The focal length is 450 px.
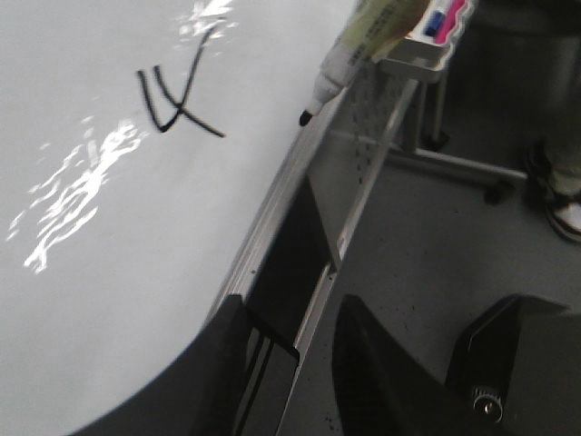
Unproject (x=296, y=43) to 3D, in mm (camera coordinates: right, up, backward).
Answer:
(4, 116, -332)

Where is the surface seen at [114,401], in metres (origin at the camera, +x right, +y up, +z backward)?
(-0.094, -0.107, -0.241)

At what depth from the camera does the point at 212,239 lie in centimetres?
28.1

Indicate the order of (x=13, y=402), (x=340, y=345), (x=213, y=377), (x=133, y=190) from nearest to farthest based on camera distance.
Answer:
(x=213, y=377), (x=340, y=345), (x=13, y=402), (x=133, y=190)

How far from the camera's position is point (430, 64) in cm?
55.3

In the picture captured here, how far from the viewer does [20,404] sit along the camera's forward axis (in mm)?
216

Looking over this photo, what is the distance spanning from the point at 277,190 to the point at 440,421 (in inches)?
9.87

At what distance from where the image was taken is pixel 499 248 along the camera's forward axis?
110.0 cm

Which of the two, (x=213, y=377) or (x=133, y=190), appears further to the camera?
(x=133, y=190)

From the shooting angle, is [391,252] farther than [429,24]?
Yes

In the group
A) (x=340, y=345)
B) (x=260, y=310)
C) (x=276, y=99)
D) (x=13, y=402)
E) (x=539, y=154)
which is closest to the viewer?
(x=340, y=345)

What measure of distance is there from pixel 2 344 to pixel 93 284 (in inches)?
1.86

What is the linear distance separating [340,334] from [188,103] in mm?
214

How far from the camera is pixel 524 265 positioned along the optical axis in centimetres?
106.9

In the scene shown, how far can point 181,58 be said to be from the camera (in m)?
0.279

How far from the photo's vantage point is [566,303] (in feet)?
3.316

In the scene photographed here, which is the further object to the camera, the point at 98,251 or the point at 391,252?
the point at 391,252

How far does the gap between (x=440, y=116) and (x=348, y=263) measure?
0.439m

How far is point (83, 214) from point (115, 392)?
96 millimetres

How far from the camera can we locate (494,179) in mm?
1170

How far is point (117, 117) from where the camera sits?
254 mm

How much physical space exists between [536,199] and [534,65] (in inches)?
17.31

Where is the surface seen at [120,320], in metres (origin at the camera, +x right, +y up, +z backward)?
(-0.093, -0.065, -0.245)
